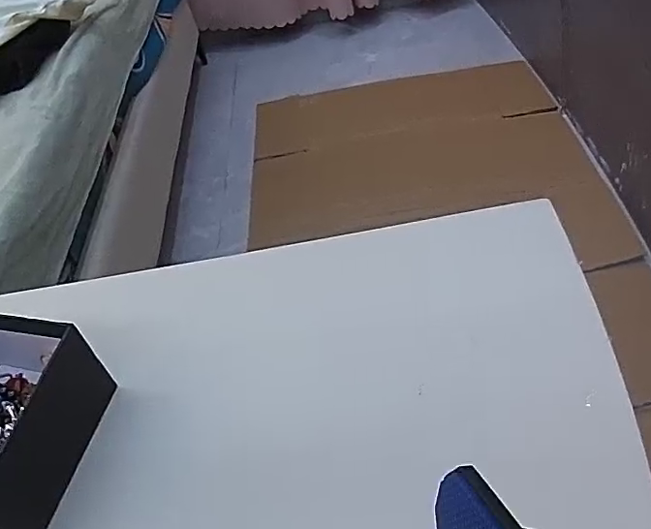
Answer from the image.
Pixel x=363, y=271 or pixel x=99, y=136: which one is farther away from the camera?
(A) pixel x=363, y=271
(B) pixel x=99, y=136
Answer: (B)
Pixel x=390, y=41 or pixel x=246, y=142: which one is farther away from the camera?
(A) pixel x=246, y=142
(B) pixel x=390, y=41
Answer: (B)
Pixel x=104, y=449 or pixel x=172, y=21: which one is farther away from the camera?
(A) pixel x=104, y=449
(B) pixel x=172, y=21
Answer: (B)
